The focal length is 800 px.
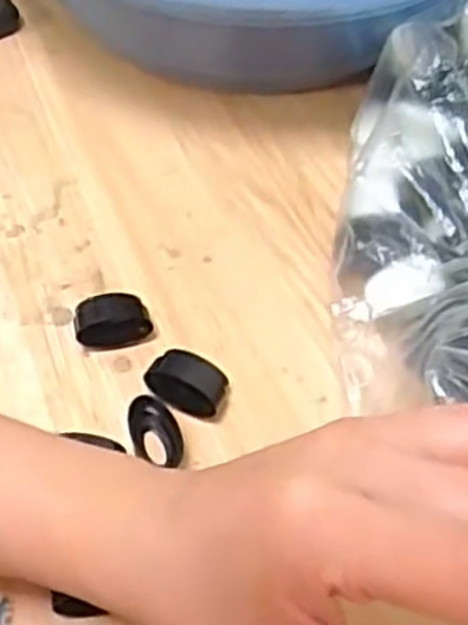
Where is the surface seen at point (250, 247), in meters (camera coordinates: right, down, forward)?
(0.007, -0.033, 0.405)

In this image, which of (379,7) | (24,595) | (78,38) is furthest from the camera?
(78,38)

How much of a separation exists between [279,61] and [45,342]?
0.645 feet

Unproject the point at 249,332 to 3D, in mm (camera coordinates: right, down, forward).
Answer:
(6, 9, 378)

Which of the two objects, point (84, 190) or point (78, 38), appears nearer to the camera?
point (84, 190)

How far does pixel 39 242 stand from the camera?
0.39 metres

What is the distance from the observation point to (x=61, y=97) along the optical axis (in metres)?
0.45

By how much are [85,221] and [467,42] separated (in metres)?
0.20

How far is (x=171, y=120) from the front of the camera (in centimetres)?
44.5

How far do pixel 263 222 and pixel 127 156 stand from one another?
0.08 metres

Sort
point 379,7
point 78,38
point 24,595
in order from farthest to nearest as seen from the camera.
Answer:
point 78,38, point 379,7, point 24,595

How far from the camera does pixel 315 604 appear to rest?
0.19 meters

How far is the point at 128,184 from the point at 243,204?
0.06 meters

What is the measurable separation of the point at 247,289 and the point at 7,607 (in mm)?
179

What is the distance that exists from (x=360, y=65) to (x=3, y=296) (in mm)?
232

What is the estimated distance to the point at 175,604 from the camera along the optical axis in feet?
0.69

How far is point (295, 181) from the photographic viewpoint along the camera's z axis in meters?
0.42

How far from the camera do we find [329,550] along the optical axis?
17.8 centimetres

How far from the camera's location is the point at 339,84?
46.9 cm

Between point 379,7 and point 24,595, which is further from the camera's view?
point 379,7

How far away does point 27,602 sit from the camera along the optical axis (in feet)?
0.99

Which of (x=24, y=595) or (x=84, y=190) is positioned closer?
(x=24, y=595)

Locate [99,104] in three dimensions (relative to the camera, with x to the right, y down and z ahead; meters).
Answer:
(-0.078, -0.120, 0.450)
